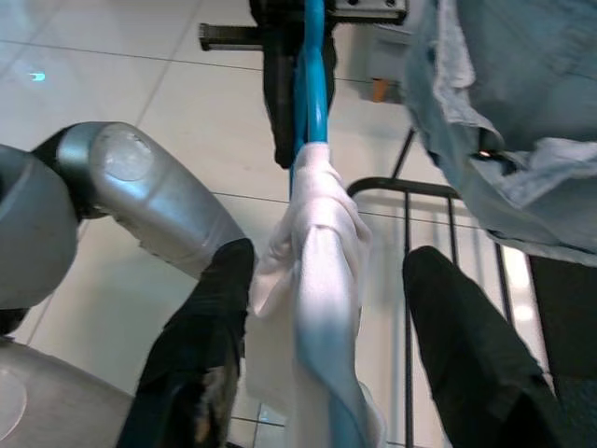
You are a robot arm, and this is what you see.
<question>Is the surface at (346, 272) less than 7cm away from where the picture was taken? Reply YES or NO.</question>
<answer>NO</answer>
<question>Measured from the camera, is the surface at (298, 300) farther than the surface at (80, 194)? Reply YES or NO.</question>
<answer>NO</answer>
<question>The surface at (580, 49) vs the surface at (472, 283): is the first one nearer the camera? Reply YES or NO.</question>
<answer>NO</answer>
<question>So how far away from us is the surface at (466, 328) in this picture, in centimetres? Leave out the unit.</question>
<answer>7.1</answer>
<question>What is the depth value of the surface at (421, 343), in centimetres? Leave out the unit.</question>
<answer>8.7</answer>
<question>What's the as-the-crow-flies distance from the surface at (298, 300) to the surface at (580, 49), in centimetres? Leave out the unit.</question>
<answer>31.7</answer>
